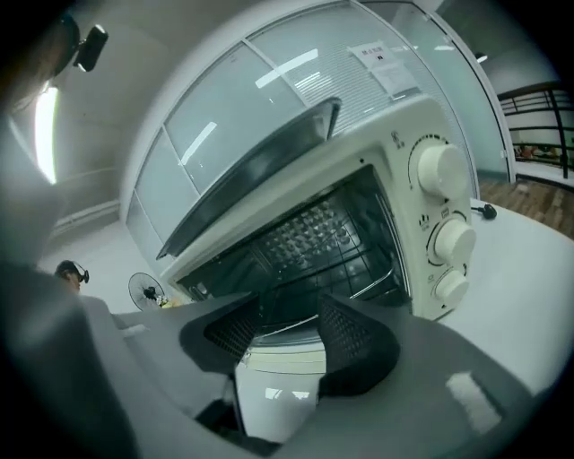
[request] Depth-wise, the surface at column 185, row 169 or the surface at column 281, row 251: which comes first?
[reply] The surface at column 281, row 251
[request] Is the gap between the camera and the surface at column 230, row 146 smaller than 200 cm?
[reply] Yes
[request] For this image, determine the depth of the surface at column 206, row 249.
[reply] 13.0 cm
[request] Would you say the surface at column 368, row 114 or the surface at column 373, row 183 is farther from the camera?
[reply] The surface at column 368, row 114
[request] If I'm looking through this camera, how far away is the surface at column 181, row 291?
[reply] 19.2 cm
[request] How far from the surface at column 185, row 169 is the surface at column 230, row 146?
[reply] 53.3 cm
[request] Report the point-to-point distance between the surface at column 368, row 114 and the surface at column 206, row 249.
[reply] 102.0 cm
